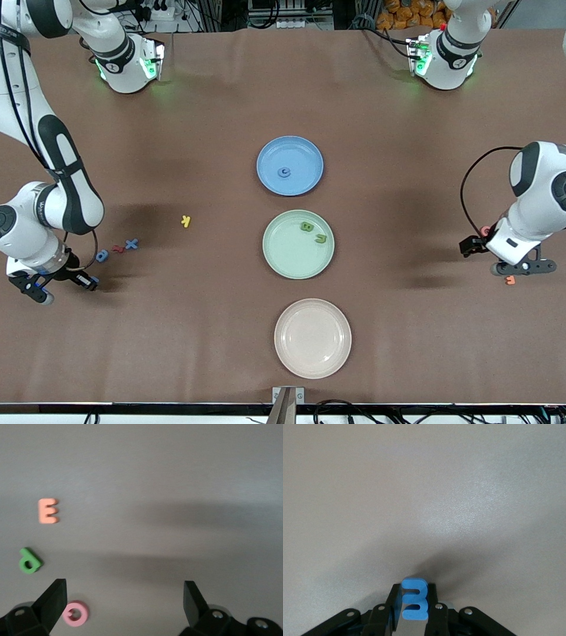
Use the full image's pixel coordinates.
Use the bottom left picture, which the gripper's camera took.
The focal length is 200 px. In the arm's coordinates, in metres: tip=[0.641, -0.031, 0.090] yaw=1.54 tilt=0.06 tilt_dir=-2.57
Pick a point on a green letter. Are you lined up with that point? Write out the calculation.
Green letter: at (30, 561)
Going straight down, the gripper lands at: (132, 559)
Error right in the picture ~ -0.137 m
Error up in the picture ~ -0.001 m
Picture right, in the arm's axes = (cos(yaw), sin(yaw)) = (cos(1.54), sin(1.54)) = (0.031, 1.000)
Picture up, in the arm's axes = (-sin(yaw), cos(yaw)) = (-1.000, 0.031)
Move = error right * picture right + error up * picture up = -0.137 * (0.031, 1.000) + (-0.001) * (-1.000, 0.031) = (-0.003, -0.137) m
Target = tip + move = (0.641, -0.031) + (-0.003, -0.137) = (0.638, -0.168) m
Distance to move = sqrt((-0.003)**2 + (-0.137)**2) = 0.137 m
Lined up (within 0.02 m)? 0.137 >= 0.02, so no
